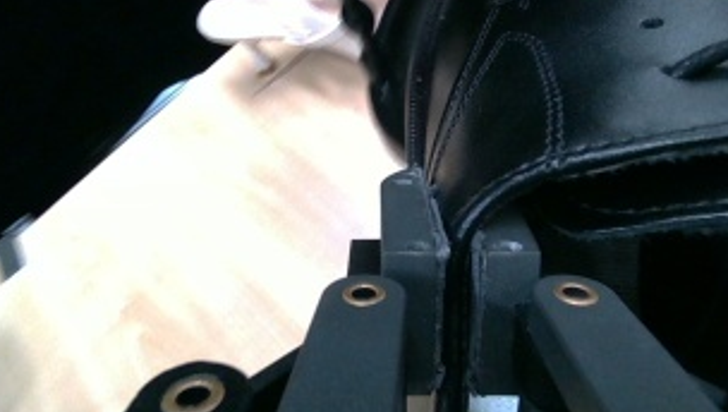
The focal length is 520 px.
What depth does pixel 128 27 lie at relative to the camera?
42.07 inches

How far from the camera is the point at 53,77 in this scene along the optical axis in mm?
1036

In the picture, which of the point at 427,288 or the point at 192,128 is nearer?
the point at 427,288

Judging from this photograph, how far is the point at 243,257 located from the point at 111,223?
0.431 feet

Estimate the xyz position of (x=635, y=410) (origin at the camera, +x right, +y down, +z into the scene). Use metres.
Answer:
(0.027, 0.020, 0.050)

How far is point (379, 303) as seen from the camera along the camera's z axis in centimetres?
7.3

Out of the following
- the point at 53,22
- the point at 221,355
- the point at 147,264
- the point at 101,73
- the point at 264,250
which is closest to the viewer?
the point at 221,355

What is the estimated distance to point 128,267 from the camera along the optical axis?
0.40 meters

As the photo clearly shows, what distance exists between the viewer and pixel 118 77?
1114 millimetres

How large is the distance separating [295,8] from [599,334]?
36.7 centimetres

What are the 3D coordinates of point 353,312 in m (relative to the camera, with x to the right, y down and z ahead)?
(-0.001, 0.014, 0.071)

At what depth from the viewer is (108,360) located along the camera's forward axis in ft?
1.20

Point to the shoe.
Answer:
(633,75)

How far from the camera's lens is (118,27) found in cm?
105.6

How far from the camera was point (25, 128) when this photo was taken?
1.05 metres

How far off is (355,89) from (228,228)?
14.5 cm

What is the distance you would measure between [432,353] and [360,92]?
346 mm

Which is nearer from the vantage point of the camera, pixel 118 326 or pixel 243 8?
pixel 118 326
